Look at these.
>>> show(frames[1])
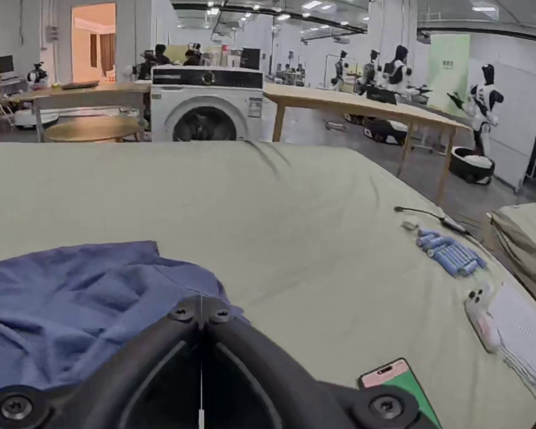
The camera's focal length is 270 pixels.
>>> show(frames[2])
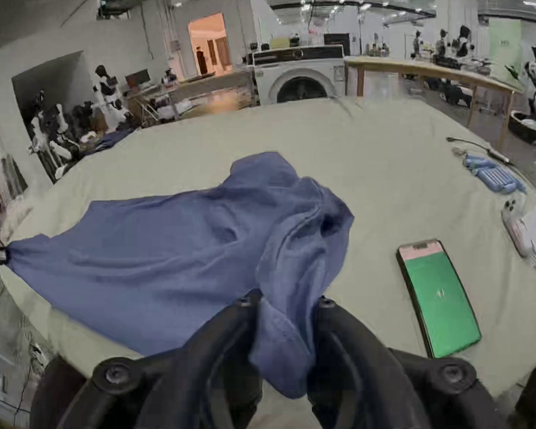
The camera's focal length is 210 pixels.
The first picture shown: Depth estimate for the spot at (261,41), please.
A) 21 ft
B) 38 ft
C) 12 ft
A) 21 ft
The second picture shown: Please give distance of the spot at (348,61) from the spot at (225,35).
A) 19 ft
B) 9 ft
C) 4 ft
A) 19 ft
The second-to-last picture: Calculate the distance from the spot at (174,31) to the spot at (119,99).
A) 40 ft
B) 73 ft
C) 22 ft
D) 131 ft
C) 22 ft
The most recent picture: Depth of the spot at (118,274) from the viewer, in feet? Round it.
1 ft.
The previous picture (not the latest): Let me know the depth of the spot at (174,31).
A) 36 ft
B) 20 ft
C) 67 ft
B) 20 ft
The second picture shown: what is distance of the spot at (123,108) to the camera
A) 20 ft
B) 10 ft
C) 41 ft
B) 10 ft
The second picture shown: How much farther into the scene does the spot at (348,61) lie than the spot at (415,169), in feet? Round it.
2 ft.
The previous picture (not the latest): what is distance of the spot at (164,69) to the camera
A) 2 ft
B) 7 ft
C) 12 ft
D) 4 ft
D) 4 ft
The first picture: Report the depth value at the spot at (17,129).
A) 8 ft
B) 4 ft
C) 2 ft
A) 8 ft
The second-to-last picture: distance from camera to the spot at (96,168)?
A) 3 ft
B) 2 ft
B) 2 ft
